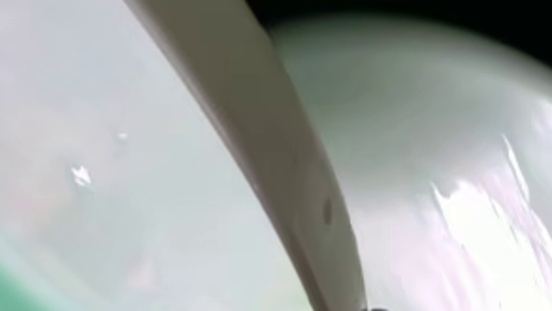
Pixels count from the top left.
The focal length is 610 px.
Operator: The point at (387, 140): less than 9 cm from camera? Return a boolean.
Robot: false
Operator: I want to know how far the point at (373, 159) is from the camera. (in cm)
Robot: roughly 19.8 cm
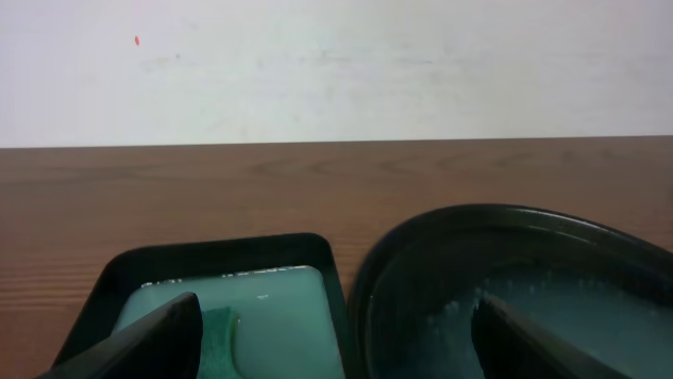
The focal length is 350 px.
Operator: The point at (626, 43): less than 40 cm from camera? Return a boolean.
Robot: false
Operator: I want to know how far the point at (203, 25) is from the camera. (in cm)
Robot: roughly 49.8 cm
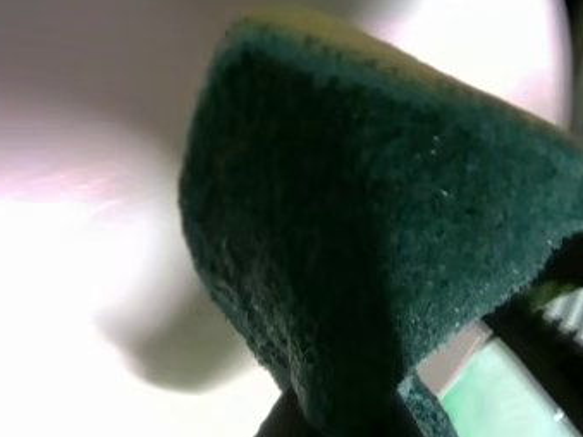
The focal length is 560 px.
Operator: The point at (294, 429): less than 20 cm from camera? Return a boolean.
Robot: true
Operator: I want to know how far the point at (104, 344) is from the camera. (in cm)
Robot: roughly 12.7 cm
